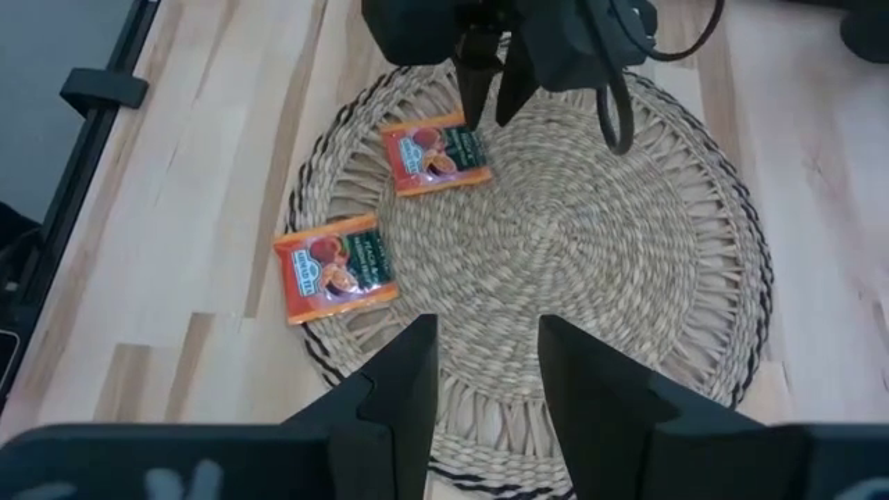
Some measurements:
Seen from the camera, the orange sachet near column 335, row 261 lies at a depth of 32 cm.
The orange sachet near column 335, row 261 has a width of 7 cm.
